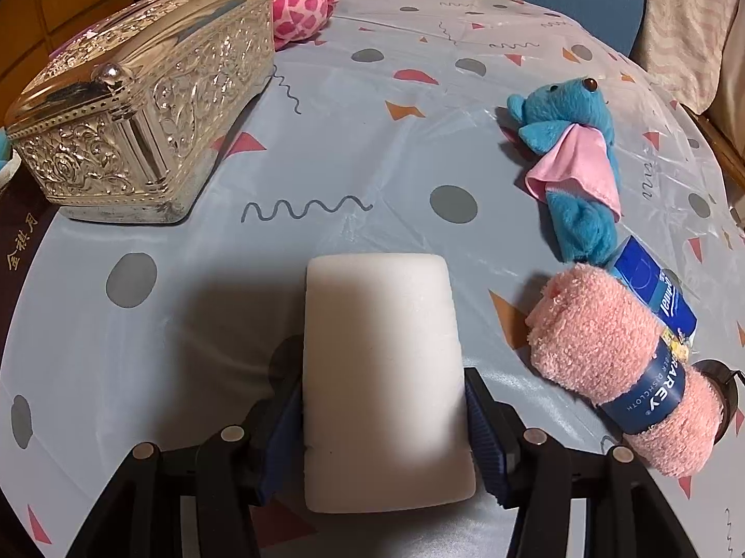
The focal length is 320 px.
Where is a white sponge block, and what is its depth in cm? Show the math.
Pixel: (386, 340)
Edges: (302, 385), (464, 379)
Span in pixels = sqrt((464 - 302)^2 + (385 - 379)^2) = 162 px
Physical span: about 5.2 cm
Distance from the camera = focal length * physical span / span in pixels = 320 * 5.2 / 162 = 10.3 cm
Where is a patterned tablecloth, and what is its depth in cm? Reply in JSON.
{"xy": [391, 97], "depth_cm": 20.5}
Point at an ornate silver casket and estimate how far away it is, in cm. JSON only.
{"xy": [140, 107], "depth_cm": 7.7}
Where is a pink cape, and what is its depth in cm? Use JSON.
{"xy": [571, 158], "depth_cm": 15.2}
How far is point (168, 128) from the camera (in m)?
0.098
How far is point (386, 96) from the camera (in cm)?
20.4
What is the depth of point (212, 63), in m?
0.110
